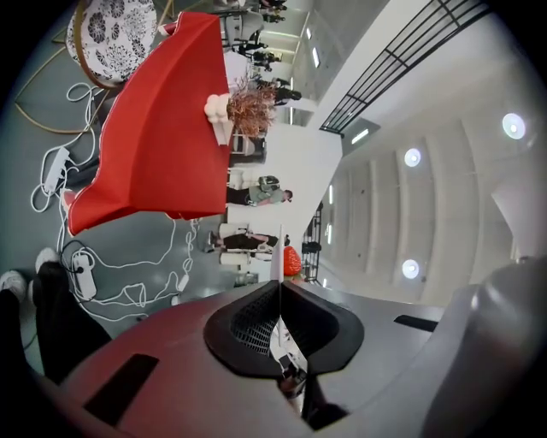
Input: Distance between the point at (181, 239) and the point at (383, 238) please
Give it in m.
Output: 6.388m
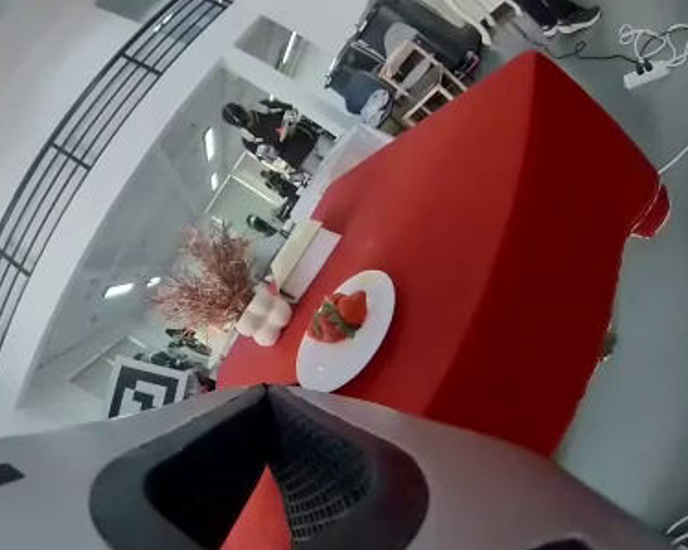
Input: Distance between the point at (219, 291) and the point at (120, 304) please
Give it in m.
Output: 5.483m
